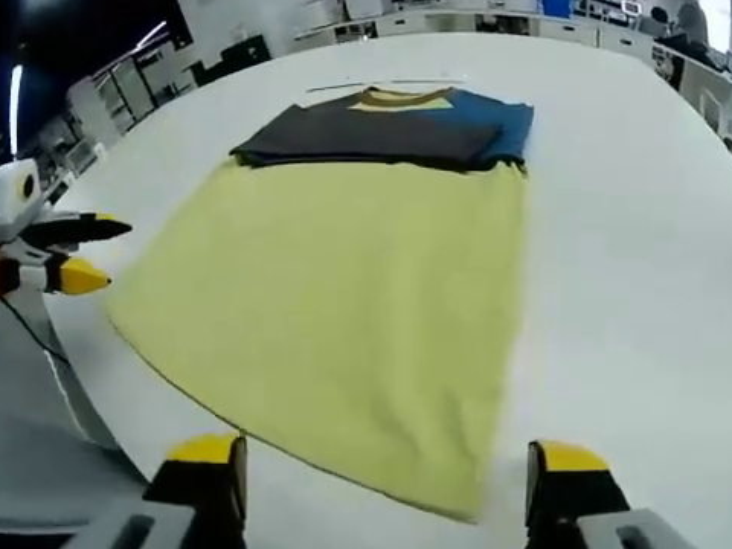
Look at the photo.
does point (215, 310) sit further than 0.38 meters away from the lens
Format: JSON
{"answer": false}
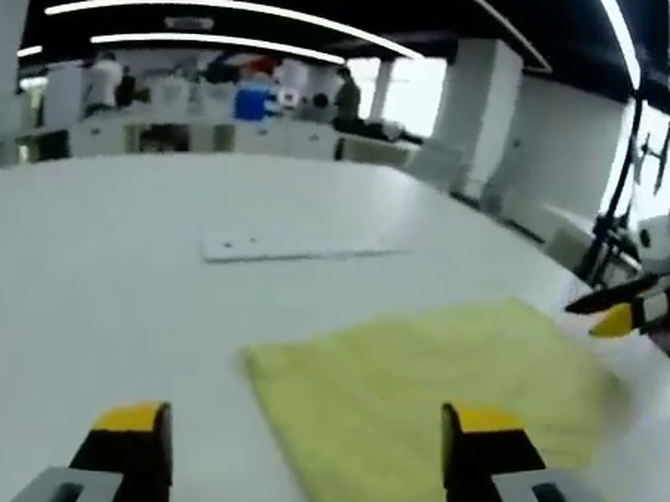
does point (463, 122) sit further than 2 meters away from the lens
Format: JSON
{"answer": true}
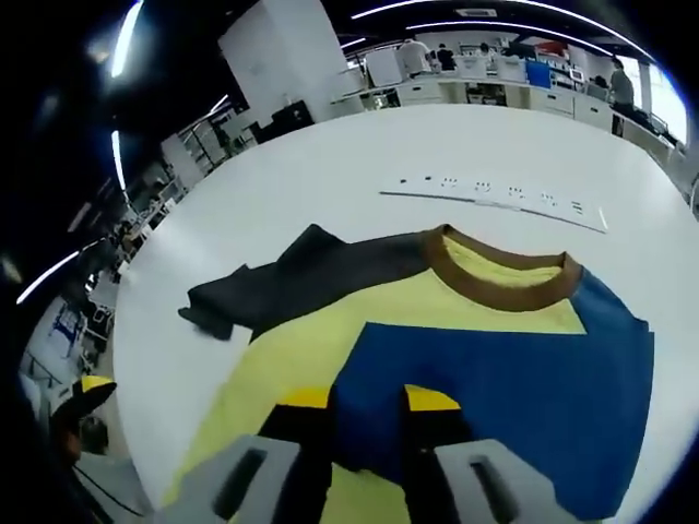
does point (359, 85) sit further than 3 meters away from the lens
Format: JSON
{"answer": false}
